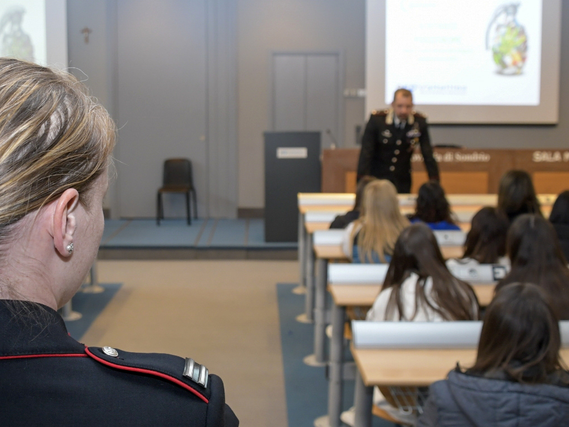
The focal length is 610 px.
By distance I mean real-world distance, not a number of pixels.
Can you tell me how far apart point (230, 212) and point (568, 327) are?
20.9 ft

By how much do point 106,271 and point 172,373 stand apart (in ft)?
17.9

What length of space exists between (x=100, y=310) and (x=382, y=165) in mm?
2425

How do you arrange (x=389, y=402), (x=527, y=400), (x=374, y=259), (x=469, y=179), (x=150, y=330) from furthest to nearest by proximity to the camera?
(x=469, y=179)
(x=150, y=330)
(x=374, y=259)
(x=389, y=402)
(x=527, y=400)

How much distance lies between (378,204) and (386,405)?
109 centimetres

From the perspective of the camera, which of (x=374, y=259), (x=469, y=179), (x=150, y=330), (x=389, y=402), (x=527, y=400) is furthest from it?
(x=469, y=179)

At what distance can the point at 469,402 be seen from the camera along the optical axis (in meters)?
1.52

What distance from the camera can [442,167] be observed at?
22.3ft

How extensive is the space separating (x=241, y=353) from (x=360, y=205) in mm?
1142

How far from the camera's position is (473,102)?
313 inches

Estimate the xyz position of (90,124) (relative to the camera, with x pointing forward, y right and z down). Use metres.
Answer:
(0.58, -0.19, -0.09)

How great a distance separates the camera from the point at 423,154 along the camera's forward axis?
4746 mm

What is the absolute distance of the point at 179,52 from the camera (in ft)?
25.6

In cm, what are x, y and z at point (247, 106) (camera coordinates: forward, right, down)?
(789, -49, -140)

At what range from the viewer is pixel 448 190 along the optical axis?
693 cm

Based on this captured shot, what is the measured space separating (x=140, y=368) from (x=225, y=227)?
693 centimetres

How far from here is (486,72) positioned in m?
7.94

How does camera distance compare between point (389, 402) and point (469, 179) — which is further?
point (469, 179)

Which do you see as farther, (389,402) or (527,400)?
(389,402)

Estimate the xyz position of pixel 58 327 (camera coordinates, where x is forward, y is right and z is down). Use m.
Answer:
(0.54, -0.21, 0.10)

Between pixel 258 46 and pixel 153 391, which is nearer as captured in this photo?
pixel 153 391

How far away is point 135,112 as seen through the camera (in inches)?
309

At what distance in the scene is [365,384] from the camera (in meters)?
1.73
